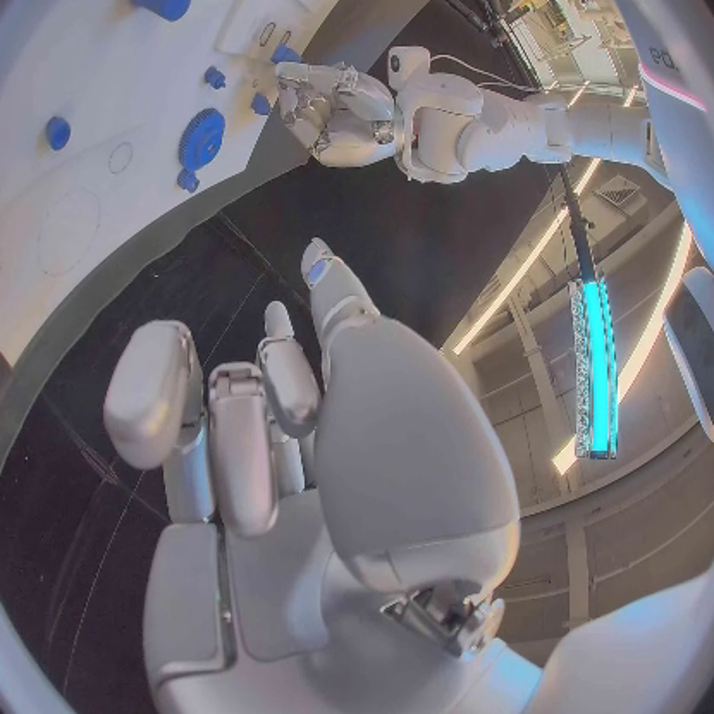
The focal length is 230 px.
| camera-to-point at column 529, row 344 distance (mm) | 2041 |
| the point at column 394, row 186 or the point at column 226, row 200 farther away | point at column 394, row 186 |
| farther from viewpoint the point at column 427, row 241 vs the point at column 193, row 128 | point at column 427, row 241 |
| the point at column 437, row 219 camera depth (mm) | 1029 |
